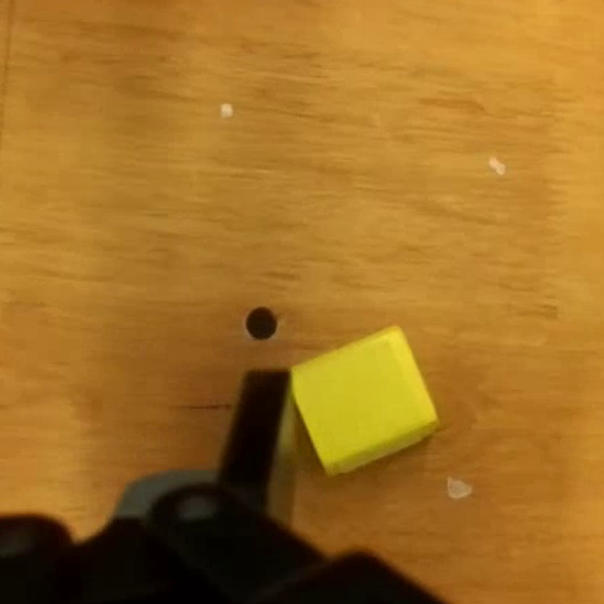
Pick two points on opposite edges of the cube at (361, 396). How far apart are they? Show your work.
Physical size ≈ 3.4 cm
Edges: (341, 347), (387, 457)
Apparent size = √((387 − 341)² + (457 − 347)²) = 119 px
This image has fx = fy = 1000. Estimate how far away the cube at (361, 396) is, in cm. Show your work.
Depth = focal length × physical size / apparent size = 1000 × 3.4 / 119 = 28.6 cm
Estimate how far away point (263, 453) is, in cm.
12.8
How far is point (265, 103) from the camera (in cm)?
30.4
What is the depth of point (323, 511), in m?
0.299
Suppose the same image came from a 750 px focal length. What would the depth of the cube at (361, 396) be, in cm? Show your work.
Depth = focal length × physical size / apparent size = 750 × 3.4 / 119 = 21.4 cm
